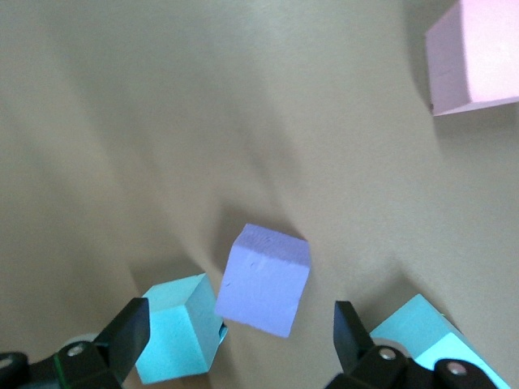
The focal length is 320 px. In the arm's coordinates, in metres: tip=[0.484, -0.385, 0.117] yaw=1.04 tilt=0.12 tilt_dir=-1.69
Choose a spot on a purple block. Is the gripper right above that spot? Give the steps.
Purple block: at (263, 279)
Where the gripper would land: (257, 271)
Gap right in the picture ~ 0.005 m
Gap up in the picture ~ -0.006 m
Picture right, in the arm's axes = (cos(yaw), sin(yaw)) = (cos(1.04), sin(1.04)) = (0.506, 0.862)
Picture up, in the arm's axes = (-sin(yaw), cos(yaw)) = (-0.862, 0.506)
Move = gap right * picture right + gap up * picture up = 0.005 * (0.506, 0.862) + (-0.006) * (-0.862, 0.506) = (0.008, 0.001) m
Target = tip + move = (0.484, -0.385) + (0.008, 0.001) = (0.492, -0.384) m
Length of the move = sqrt(0.008**2 + 0.001**2) = 0.008 m
Lined up (within 0.02 m)? 0.008 < 0.02, so yes
